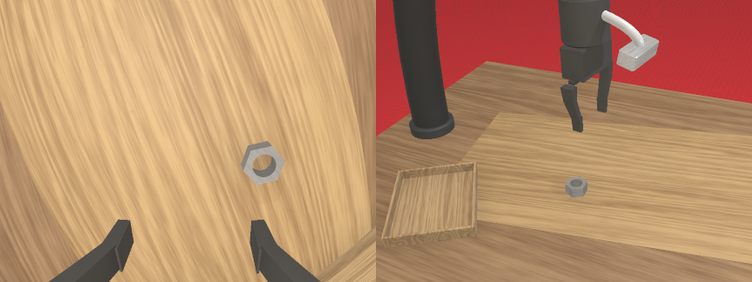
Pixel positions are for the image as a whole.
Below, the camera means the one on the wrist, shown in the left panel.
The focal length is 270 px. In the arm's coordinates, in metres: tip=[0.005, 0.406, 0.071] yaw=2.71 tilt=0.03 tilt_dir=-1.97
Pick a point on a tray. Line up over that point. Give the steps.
Tray: at (375, 267)
Spot straight below the gripper: (196, 168)
Gap right in the image ≈ 0.227 m
Gap up in the image ≈ -0.148 m
Image right, in the arm's axes = (cos(yaw), sin(yaw)) = (cos(2.71), sin(2.71)) = (-0.908, 0.418)
Image up, in the arm's axes = (-sin(yaw), cos(yaw)) = (-0.418, -0.908)
Move = gap right × image right + gap up × image up = 0.227 × (-0.908, 0.418) + (-0.148) × (-0.418, -0.908) = (-0.144, 0.229) m
New position = tip + move = (0.005, 0.406) + (-0.144, 0.229) = (-0.139, 0.635) m
Distance to move = √((-0.144)² + 0.229²) = 0.271 m
Already lined up (within 0.02 m)? 0.271 ≥ 0.02, so no
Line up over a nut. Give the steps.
Nut: at (266, 172)
Spot straight below the gripper: (196, 168)
Gap right in the image ≈ 0.063 m
Gap up in the image ≈ -0.002 m
Image right, in the arm's axes = (cos(yaw), sin(yaw)) = (cos(2.71), sin(2.71)) = (-0.908, 0.418)
Image up, in the arm's axes = (-sin(yaw), cos(yaw)) = (-0.418, -0.908)
Move = gap right × image right + gap up × image up = 0.063 × (-0.908, 0.418) + (-0.002) × (-0.418, -0.908) = (-0.056, 0.028) m
New position = tip + move = (0.005, 0.406) + (-0.056, 0.028) = (-0.051, 0.434) m
Distance to move = √((-0.056)² + 0.028²) = 0.063 m
Already lined up (within 0.02 m)? 0.063 ≥ 0.02, so no
